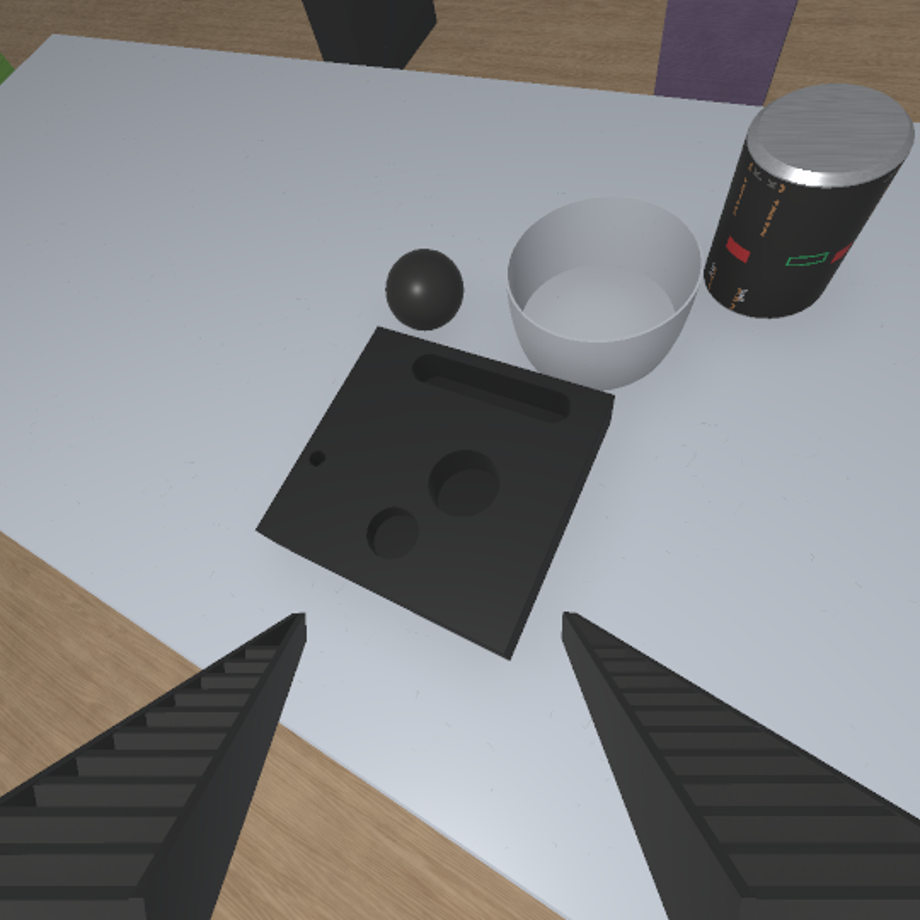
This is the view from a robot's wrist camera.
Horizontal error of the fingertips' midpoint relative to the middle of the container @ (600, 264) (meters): 0.24 m
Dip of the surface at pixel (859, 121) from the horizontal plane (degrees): 0°
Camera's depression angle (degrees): 64°
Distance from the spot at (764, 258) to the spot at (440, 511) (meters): 0.24 m
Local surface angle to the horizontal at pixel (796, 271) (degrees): 90°
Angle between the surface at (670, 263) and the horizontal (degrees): 85°
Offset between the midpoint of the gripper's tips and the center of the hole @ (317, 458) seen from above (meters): 0.17 m
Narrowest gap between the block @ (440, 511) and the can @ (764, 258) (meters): 0.11 m
